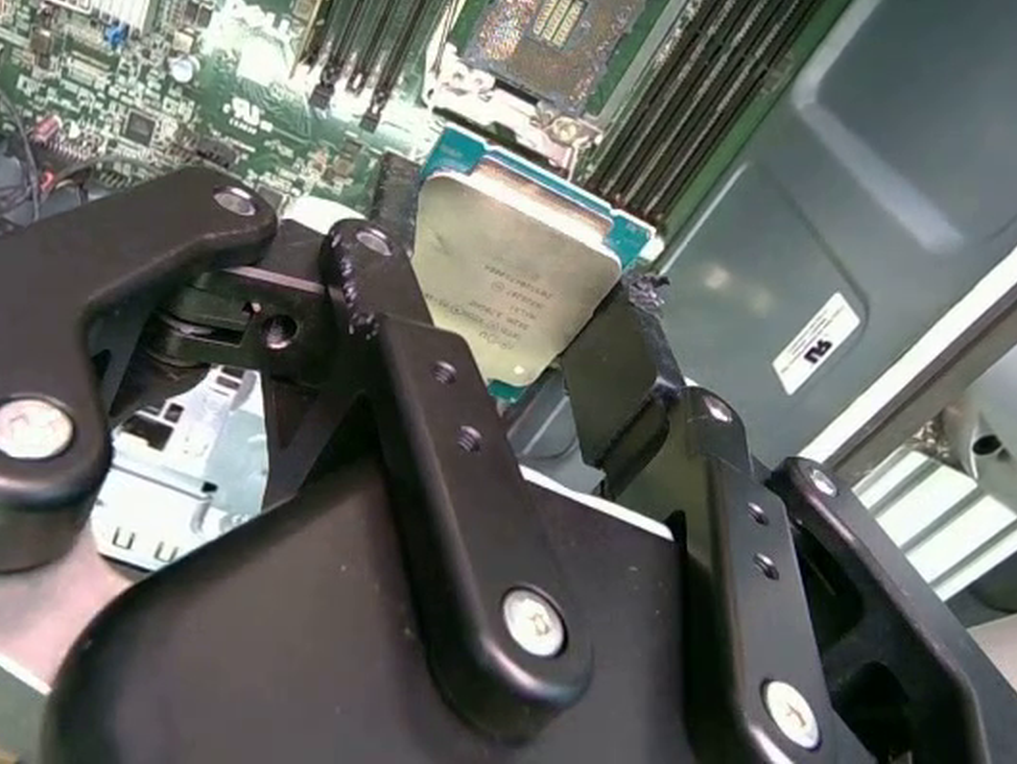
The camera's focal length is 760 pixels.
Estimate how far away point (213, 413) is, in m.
0.334
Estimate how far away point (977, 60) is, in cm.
20.9
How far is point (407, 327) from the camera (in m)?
0.090
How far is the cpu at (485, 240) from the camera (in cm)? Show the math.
True span ≈ 4.2 cm
Endpoints: (419, 190), (588, 320)
Apparent span = sqrt((588 - 419)^2 + (320 - 190)^2) = 213 px
Depth = focal length * true span / apparent span = 760 * 4.2 / 213 = 15.0 cm
